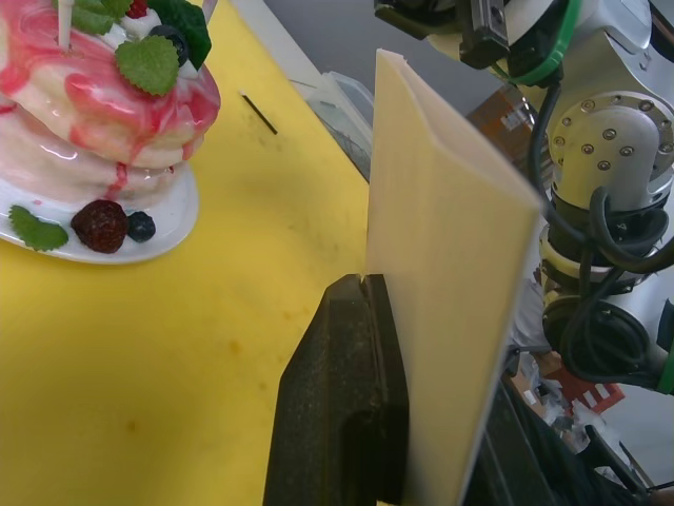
**Let me know how far beyond the surface at (x=17, y=78) the surface at (x=598, y=196) sits along the viewing direction.**
I'd say 3.4 inches.

**Let me know how far beyond the surface at (x=111, y=399) the surface at (x=295, y=104) sits along the viewing direction.**
I'd say 12.3 inches.

**Let me know how far beyond the surface at (x=293, y=199) the surface at (x=260, y=101) sits along the viewing direction.**
I'd say 2.5 inches.

**Say the depth of the surface at (x=569, y=177).**
Roughly 8.9 inches.

**How far do you reckon the surface at (x=260, y=101) is from the surface at (x=295, y=104)?**
Roughly 2.9 inches.

**Distance of the surface at (x=293, y=199) relative to the surface at (x=569, y=177)?**
About 7.4 inches apart.

